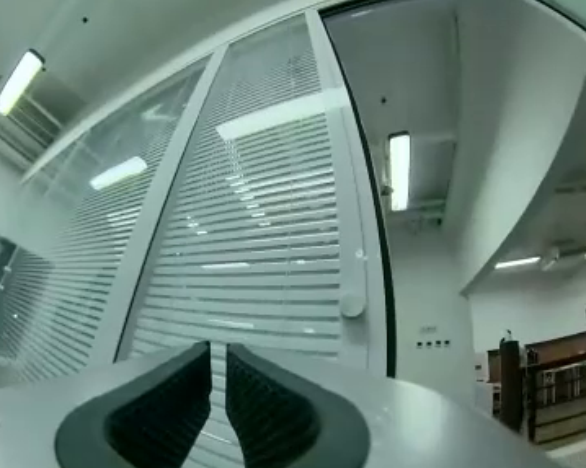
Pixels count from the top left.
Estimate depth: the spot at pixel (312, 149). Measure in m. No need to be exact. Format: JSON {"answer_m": 0.47}
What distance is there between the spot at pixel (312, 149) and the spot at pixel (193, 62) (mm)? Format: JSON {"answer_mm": 958}
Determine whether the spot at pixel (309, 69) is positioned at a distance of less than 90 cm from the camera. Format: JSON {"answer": true}
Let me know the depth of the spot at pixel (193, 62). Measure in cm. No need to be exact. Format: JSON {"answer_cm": 96}
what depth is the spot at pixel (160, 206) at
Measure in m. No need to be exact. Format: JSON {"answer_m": 0.52}
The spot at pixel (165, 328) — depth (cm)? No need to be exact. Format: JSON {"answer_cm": 39}
